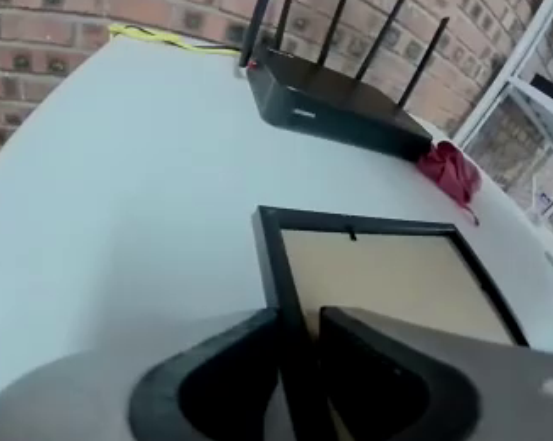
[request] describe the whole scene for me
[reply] A white tabletop holds a black-edged frame near the gripper, with a black multi-antenna router further back. A crumpled dark red piece of fabric lies beside the router and a yellow cable runs along the back. Behind the table is a brick wall, with a white-framed structure at the right.
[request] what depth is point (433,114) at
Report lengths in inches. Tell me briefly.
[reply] 25.6 inches.
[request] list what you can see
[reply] Router with antennas, black frame, crumpled dark red fabric, yellow cable, white table, brick wall, gripper fingers.
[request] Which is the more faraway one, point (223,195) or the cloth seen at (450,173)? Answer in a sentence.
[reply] That's the cloth seen at (450,173).
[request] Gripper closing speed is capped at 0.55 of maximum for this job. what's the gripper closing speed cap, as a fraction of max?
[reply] The closing speed is capped at 0.55 of maximum.
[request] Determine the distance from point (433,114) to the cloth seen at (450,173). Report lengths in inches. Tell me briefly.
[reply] Roughly 19.1 inches in a straight line.
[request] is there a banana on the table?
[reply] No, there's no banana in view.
